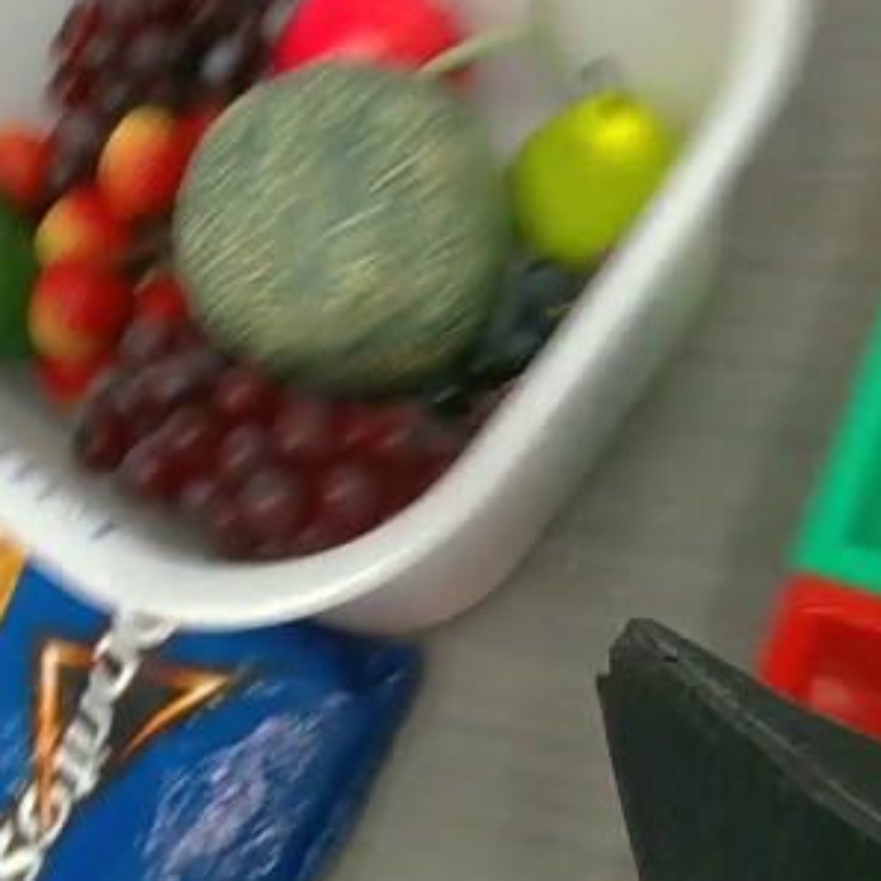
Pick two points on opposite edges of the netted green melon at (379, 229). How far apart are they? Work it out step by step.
Actual size: about 11.6 cm
Edges: (175, 229), (512, 229)
Apparent size = 512 - 175 = 337 px
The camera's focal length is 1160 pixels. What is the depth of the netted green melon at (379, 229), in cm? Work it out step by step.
Depth = focal length * actual size / apparent size = 1160 * 11.6 / 337 = 39.9 cm
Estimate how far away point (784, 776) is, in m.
0.093
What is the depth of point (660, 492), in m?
0.421
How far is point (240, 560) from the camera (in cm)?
36.2
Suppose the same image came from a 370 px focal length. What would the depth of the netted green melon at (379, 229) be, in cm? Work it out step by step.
Depth = focal length * actual size / apparent size = 370 * 11.6 / 337 = 12.7 cm
